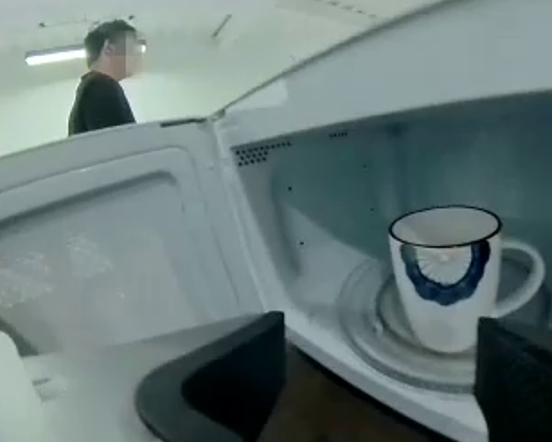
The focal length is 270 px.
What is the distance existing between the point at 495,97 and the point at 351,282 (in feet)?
0.852

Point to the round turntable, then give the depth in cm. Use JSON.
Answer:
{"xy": [380, 349], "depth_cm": 19.3}

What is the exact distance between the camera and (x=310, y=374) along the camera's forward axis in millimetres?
253

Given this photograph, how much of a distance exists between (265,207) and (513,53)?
0.739 ft

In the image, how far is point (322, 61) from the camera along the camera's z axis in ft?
0.343

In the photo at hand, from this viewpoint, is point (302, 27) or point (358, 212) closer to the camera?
point (358, 212)

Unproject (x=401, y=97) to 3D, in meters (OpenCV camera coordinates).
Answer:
(0.041, -0.043, 0.080)

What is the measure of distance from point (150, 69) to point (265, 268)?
357.8cm

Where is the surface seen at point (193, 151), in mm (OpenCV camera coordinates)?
(-67, -53, 224)

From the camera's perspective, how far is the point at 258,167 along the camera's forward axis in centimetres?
24.4

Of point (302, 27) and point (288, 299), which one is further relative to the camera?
point (302, 27)

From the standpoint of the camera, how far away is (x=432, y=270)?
0.139 meters

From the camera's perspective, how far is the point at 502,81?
0.050 meters

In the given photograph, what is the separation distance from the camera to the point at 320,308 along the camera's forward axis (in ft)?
0.913

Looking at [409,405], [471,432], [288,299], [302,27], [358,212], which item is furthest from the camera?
[302,27]

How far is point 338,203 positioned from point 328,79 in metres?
0.212

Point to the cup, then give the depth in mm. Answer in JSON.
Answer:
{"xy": [446, 275], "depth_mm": 134}

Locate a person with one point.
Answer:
(105,83)

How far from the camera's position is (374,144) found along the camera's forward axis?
32.9 cm

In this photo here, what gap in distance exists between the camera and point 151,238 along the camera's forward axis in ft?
0.750
